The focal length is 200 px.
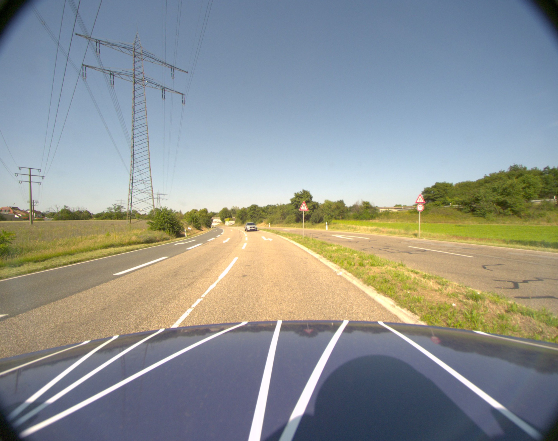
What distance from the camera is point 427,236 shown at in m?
16.6

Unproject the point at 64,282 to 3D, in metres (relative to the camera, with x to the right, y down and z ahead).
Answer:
(-6.71, 1.85, 6.10)

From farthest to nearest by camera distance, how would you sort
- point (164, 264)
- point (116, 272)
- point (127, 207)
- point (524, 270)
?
point (127, 207) → point (164, 264) → point (116, 272) → point (524, 270)

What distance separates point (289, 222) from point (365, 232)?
33020 millimetres

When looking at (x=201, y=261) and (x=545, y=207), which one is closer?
(x=201, y=261)

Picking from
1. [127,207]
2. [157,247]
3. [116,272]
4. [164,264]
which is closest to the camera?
[116,272]

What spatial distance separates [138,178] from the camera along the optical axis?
172 ft

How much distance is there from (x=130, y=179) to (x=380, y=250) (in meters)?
62.3

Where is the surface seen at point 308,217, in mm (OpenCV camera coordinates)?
(7060, -1264, 48273)

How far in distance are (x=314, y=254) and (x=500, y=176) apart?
89.2m

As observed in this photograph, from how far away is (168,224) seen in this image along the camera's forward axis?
1015 inches

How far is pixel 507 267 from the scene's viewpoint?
20.2 feet

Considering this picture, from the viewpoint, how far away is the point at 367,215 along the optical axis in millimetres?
63984

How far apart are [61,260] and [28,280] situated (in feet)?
13.7

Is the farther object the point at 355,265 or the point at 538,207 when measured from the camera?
the point at 538,207

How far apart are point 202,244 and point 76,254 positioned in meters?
7.26

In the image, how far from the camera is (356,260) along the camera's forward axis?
6.97 metres

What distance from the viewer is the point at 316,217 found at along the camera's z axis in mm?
41405

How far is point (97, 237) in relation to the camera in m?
17.4

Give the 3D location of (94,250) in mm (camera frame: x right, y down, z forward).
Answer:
(-11431, 1714, 12053)

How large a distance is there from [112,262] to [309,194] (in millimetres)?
41266

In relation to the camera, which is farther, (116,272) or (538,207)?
(538,207)

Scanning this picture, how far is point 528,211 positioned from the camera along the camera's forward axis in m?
38.1
